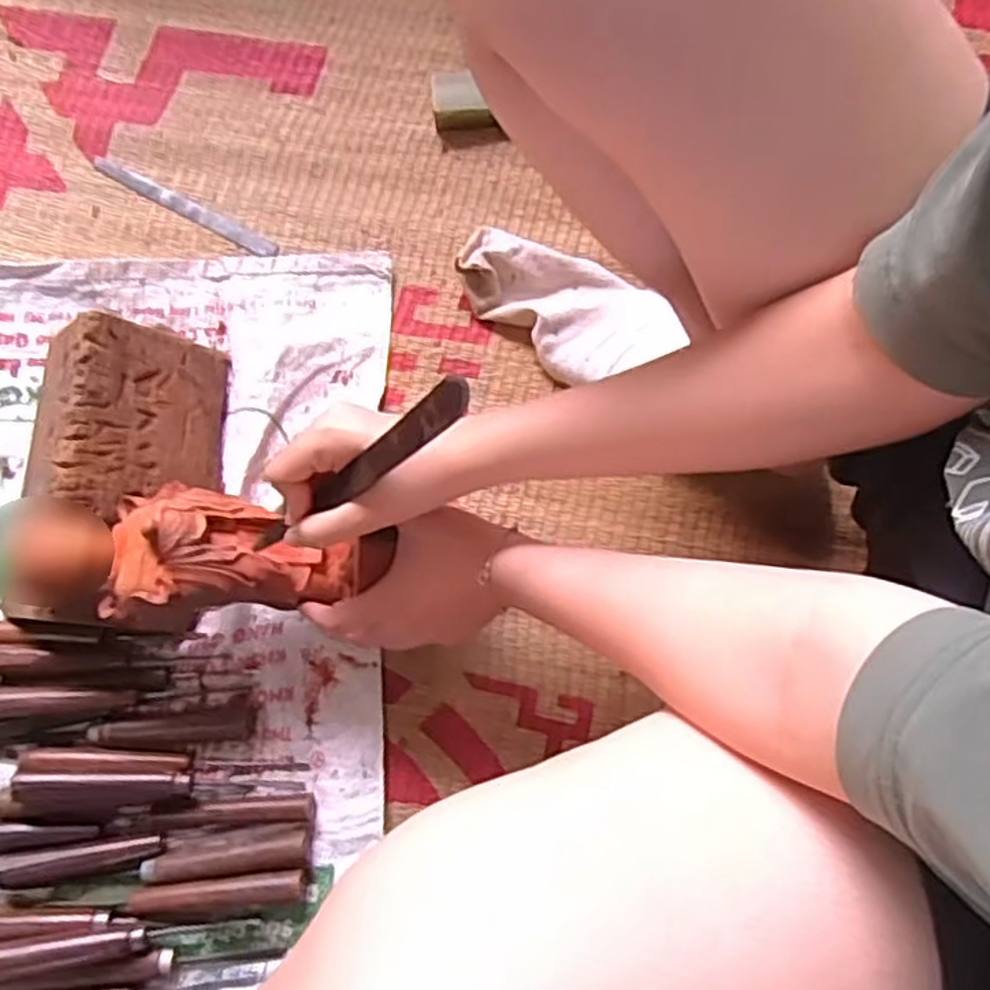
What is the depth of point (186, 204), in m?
0.653
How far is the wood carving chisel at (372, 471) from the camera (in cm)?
45.6
